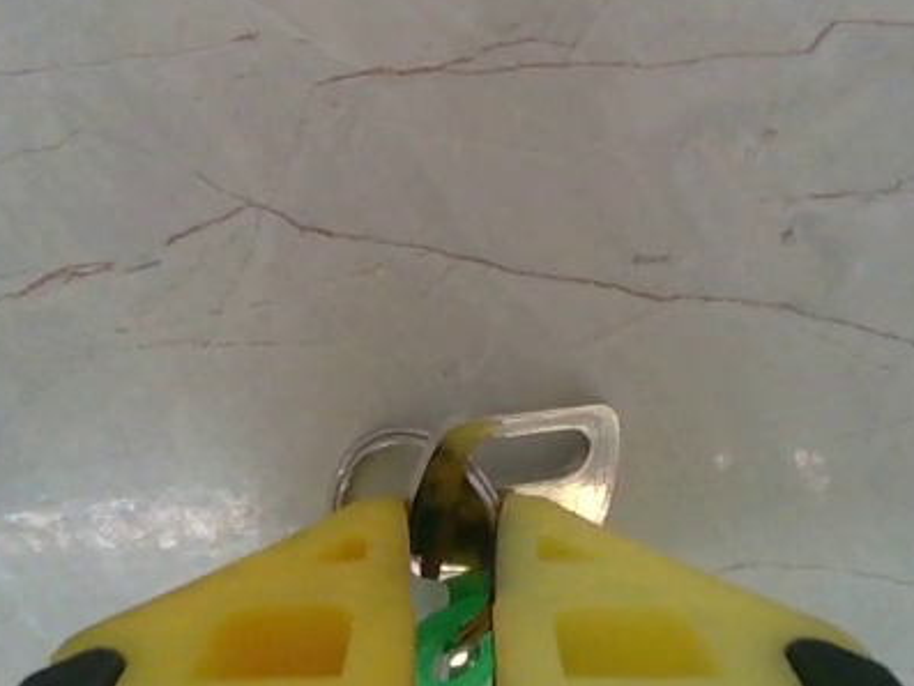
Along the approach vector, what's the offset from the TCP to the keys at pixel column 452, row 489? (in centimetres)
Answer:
Around 0.7 centimetres
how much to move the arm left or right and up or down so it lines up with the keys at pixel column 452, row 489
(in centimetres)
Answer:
0.0 centimetres right, then 0.2 centimetres up
